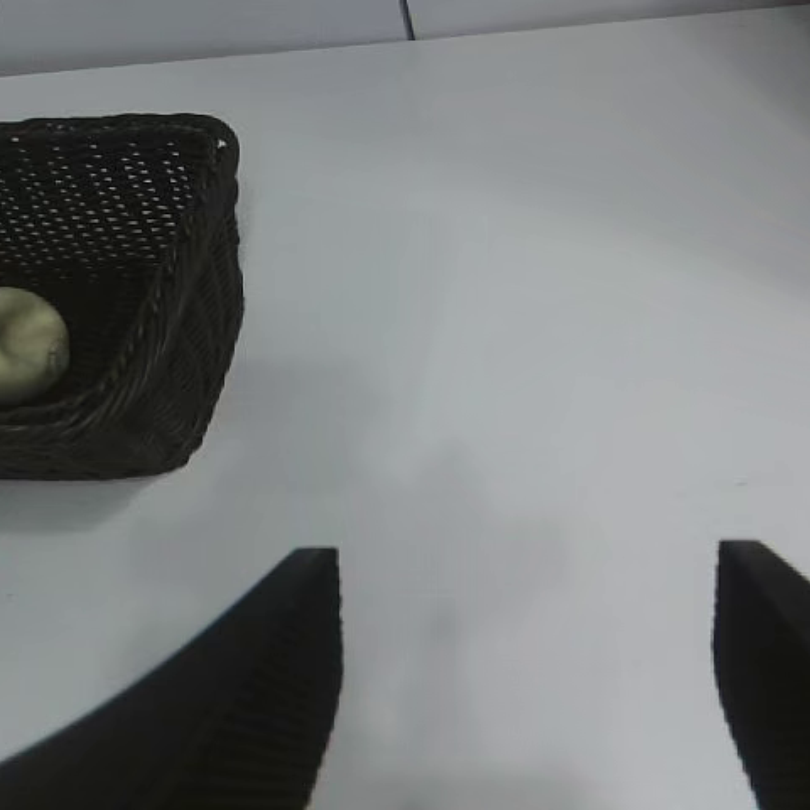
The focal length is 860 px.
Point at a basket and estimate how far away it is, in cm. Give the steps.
Location: (102, 215)
Opposite edges: (103, 118), (103, 478)
Size in the image = 478 - 118 = 360 px
Physical size ~ 17.7 cm
Depth = focal length * physical size / size in the image = 860 * 17.7 / 360 = 42.3 cm
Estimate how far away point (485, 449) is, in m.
0.401
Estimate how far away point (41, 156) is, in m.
0.441
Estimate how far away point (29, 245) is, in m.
0.483
